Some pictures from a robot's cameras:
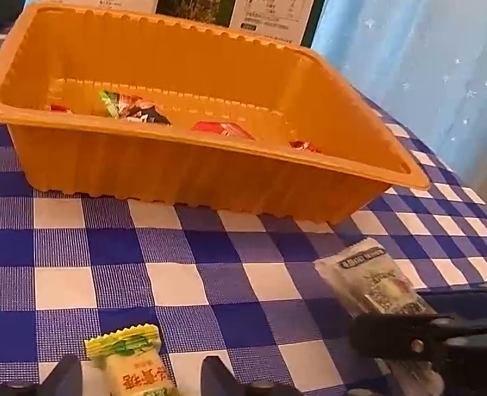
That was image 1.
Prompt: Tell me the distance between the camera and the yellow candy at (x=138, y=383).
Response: approximately 15.4 cm

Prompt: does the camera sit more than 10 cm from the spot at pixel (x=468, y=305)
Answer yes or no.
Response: yes

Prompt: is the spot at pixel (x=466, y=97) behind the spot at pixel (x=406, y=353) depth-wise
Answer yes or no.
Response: yes

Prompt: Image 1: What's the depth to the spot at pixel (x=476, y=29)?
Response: approximately 81.2 cm

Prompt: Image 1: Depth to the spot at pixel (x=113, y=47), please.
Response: approximately 36.1 cm

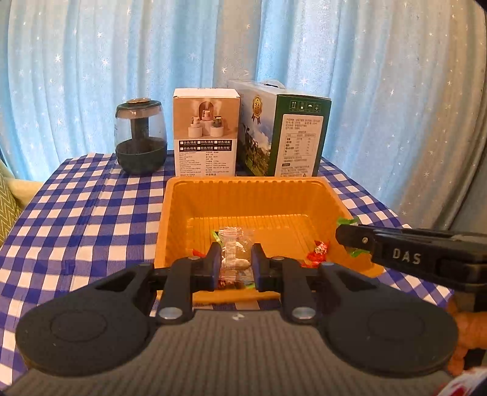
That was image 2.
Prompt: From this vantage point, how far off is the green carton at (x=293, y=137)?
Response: approximately 41.4 cm

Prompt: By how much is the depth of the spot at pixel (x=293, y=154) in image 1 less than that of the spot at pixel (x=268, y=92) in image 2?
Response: 14.7 cm

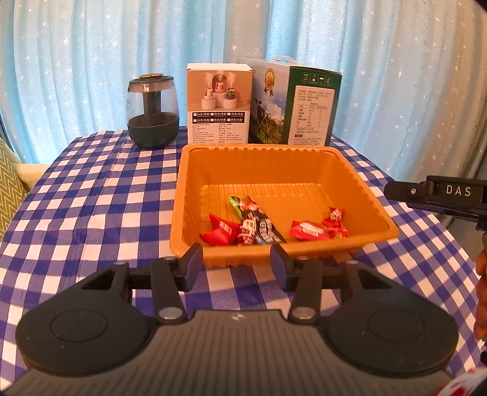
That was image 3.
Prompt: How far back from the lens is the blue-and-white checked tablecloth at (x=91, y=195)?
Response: approximately 34.4 cm

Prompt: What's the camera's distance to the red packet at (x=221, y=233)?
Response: approximately 26.2 cm

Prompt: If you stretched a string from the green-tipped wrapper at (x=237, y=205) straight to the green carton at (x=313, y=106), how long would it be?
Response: approximately 25.2 cm

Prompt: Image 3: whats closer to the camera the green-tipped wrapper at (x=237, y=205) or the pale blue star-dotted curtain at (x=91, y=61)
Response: the green-tipped wrapper

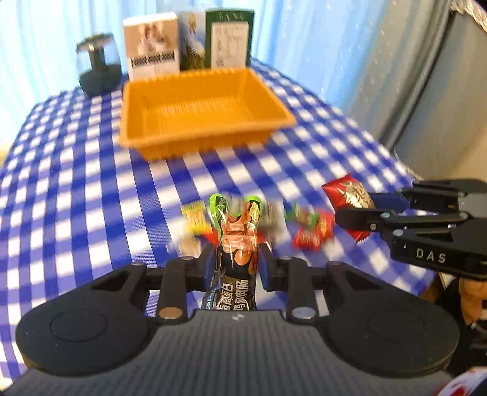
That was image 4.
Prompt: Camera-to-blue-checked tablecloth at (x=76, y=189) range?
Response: approximately 29.9 cm

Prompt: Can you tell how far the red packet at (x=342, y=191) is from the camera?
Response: approximately 18.1 cm

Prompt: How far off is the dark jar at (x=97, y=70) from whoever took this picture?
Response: approximately 45.9 cm

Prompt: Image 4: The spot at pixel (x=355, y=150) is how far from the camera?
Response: approximately 42.0 cm

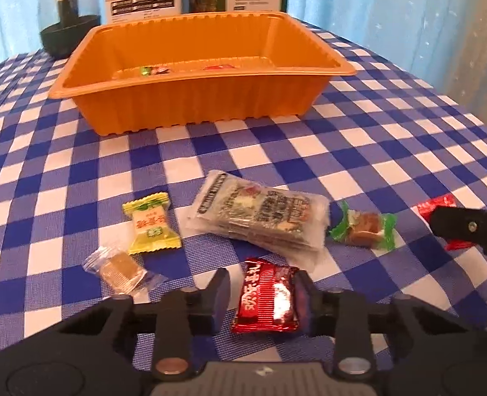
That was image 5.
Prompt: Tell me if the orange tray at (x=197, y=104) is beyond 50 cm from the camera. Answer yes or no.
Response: no

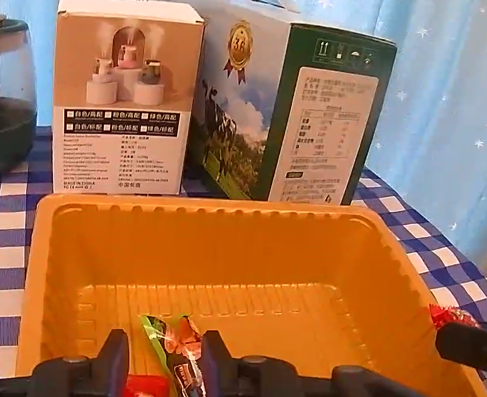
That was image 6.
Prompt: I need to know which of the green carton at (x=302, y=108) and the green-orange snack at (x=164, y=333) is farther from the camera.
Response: the green carton

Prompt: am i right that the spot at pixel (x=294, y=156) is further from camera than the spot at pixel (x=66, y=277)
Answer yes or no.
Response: yes

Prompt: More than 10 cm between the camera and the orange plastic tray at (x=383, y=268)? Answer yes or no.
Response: yes

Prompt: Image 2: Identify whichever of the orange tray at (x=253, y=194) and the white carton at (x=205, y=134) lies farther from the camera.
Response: the white carton

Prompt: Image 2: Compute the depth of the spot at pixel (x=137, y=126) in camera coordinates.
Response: approximately 45.8 cm

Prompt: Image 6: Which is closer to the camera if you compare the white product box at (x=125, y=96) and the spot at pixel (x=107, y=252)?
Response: the spot at pixel (x=107, y=252)

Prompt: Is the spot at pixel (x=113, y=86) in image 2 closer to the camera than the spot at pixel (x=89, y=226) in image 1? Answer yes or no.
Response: no

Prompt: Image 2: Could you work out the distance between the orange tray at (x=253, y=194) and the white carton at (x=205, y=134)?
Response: approximately 17.0 cm

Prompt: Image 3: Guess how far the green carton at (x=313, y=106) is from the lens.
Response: approximately 40.5 cm

